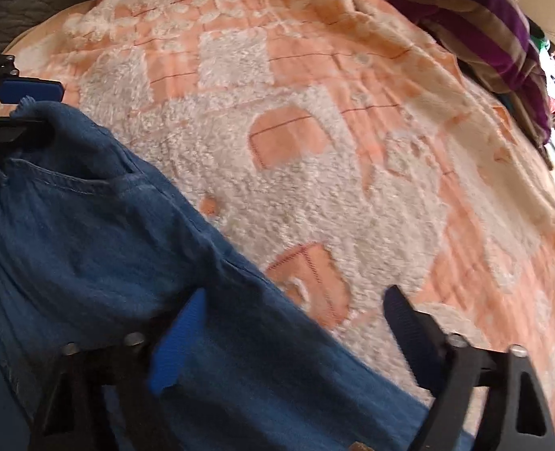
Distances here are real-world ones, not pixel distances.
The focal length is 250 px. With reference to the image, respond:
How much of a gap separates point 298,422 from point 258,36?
29.9 centimetres

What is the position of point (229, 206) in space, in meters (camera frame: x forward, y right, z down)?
(0.133, -0.026, -0.010)

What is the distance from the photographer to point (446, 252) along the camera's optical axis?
0.152 m

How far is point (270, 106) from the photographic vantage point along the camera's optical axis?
6.42 inches

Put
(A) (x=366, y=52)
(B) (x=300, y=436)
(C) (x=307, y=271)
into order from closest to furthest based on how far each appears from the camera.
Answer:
(B) (x=300, y=436) < (C) (x=307, y=271) < (A) (x=366, y=52)

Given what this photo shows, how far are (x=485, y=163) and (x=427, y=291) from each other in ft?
0.594

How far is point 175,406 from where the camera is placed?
7.6 cm

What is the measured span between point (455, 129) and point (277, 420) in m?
0.290

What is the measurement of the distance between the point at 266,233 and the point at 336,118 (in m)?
0.106

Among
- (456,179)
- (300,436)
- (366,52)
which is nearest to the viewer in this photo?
(300,436)

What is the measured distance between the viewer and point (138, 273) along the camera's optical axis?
0.090m

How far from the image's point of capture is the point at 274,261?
128 millimetres

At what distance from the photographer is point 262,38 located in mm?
196

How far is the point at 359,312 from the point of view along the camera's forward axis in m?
0.126

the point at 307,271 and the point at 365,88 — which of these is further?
the point at 365,88

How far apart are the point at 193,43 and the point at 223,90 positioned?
0.082m

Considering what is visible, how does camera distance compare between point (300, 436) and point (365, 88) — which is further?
point (365, 88)

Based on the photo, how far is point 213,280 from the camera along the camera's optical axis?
10.1 centimetres

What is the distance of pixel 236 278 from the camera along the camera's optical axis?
0.103m

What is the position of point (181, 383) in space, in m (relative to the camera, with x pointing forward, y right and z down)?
(0.080, -0.040, 0.063)

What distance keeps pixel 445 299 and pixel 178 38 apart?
31.9 centimetres

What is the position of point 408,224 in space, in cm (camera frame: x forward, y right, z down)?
(15.3, 8.9, -0.1)

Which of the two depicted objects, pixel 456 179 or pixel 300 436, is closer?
pixel 300 436
